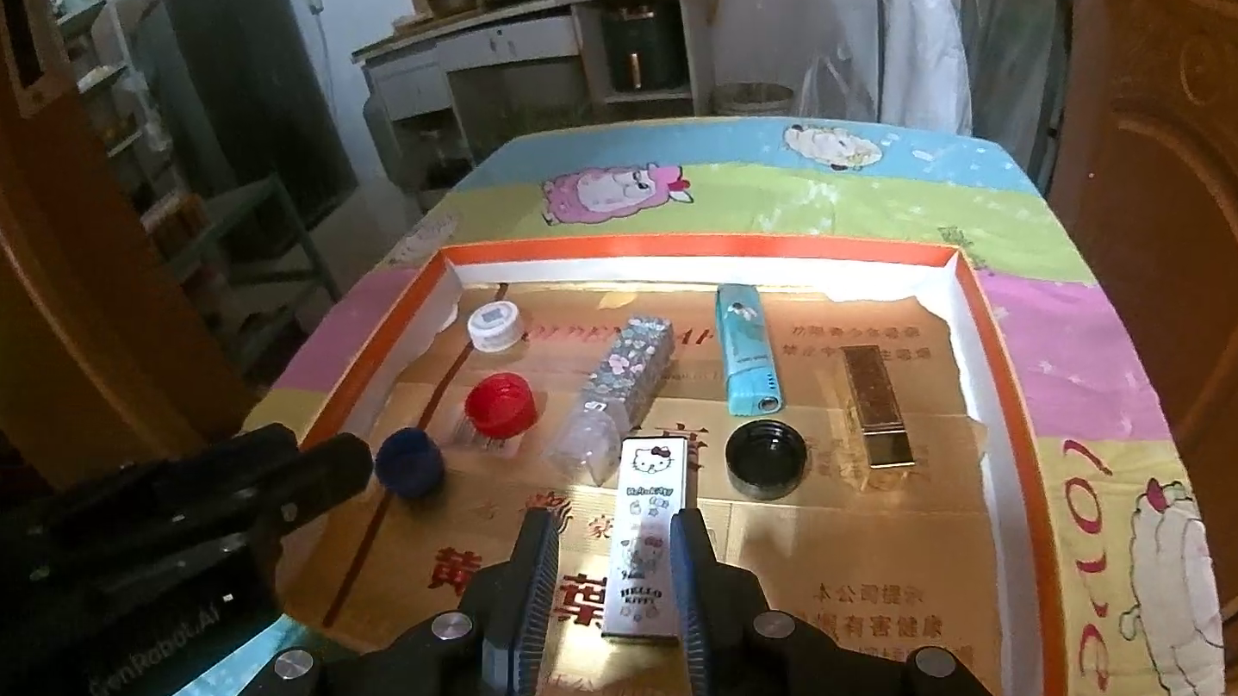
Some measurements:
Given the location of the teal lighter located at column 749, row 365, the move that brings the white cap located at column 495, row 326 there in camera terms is 11.8 centimetres right, 2.2 centimetres down and 5.2 centimetres back.
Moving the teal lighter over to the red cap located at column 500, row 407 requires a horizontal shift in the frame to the left.
